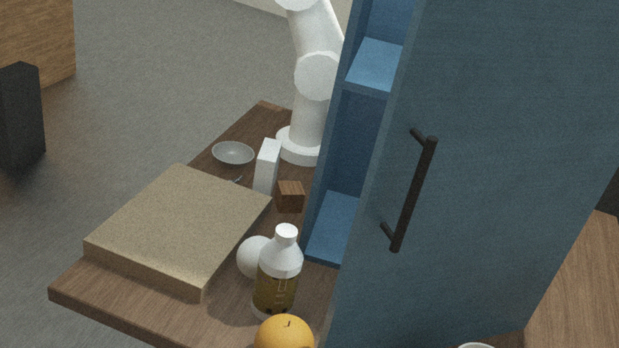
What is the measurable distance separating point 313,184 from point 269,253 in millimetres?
145

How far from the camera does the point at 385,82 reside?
76.0 centimetres

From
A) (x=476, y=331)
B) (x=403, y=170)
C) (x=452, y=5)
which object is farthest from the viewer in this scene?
(x=476, y=331)

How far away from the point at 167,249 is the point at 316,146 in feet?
1.445

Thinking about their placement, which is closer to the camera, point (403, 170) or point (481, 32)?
point (481, 32)

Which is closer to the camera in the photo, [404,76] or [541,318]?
[404,76]

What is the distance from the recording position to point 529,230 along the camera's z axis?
2.331 feet

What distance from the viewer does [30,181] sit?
6.410ft

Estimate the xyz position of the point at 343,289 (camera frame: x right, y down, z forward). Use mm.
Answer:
(39, 133, 634)

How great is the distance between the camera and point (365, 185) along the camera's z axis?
56.5 centimetres

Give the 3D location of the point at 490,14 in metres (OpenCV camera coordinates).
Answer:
(0.160, -0.141, 0.485)

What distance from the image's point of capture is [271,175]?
995mm

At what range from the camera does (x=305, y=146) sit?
1154mm

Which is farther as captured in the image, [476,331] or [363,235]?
[476,331]

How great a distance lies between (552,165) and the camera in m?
0.648

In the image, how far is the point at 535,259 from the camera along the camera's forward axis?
759mm

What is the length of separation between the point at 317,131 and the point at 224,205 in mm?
291

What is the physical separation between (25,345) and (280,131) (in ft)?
2.883

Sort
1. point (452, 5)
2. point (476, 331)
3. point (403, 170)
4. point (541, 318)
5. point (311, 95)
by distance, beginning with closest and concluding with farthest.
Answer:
point (452, 5) < point (403, 170) < point (476, 331) < point (541, 318) < point (311, 95)

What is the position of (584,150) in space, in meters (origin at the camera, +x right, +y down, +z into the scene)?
(0.328, -0.028, 0.655)

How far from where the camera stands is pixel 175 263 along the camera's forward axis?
0.810m

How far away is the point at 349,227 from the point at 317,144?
24.2 centimetres

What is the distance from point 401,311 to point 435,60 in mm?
353
